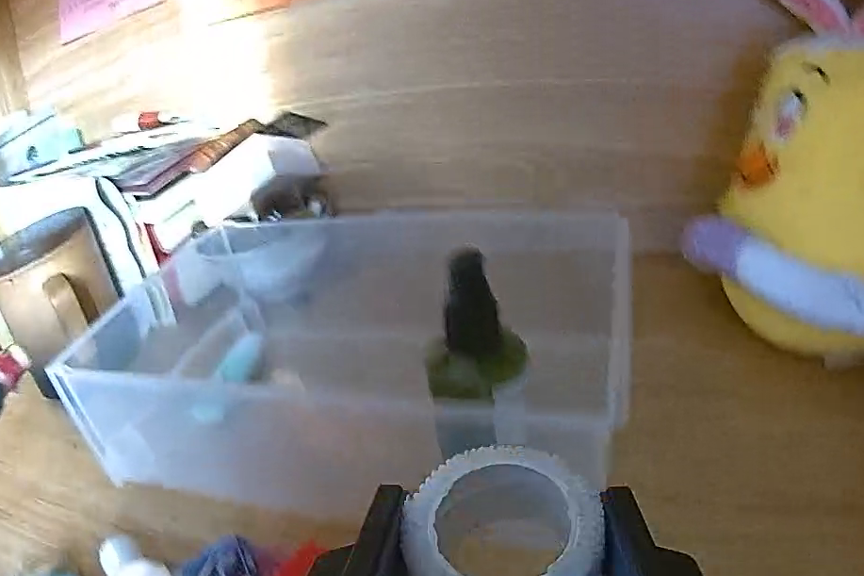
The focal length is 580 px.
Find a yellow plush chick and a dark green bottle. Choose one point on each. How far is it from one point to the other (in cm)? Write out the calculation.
Yellow plush chick: at (847, 167), depth ≈ 21.7 cm
Dark green bottle: at (480, 358), depth ≈ 22.3 cm
Difference in the image plane ≈ 18.4 cm
Depth difference = 22.3 − 21.7 = 0.6 cm
Straight-line distance = √(difference in the image plane² + depth difference²) = √(18.4² + 0.6²) = 18.4 cm
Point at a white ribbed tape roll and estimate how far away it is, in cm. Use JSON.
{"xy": [480, 485], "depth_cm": 11.7}
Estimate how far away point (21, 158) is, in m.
0.374
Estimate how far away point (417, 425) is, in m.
0.185
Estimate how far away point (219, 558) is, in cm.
20.7
